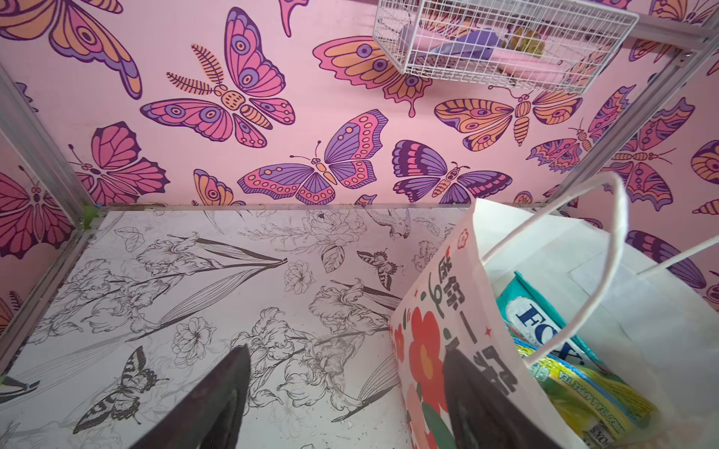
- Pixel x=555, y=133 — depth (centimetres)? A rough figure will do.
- Its depth is about 62 centimetres.
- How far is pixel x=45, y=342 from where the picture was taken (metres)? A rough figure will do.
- Roughly 0.34 metres.
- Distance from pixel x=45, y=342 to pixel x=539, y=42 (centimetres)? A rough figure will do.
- I get 75 centimetres.
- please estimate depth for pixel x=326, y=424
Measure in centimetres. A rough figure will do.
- 32 centimetres.
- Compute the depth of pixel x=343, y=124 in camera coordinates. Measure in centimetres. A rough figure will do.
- Roughly 50 centimetres.
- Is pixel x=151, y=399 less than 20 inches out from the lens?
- yes
